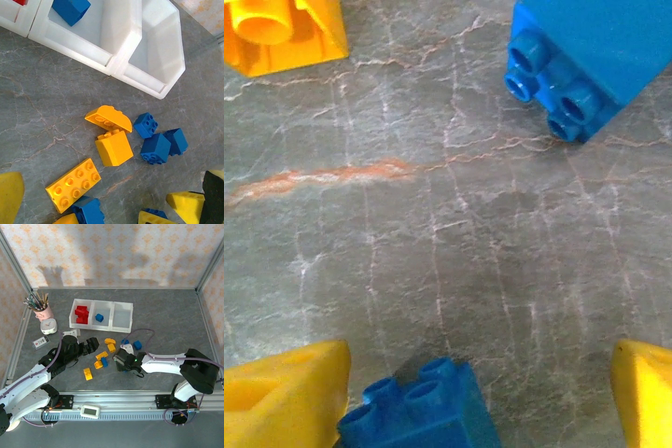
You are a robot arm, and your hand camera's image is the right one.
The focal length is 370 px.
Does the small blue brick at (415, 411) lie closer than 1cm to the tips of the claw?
No.
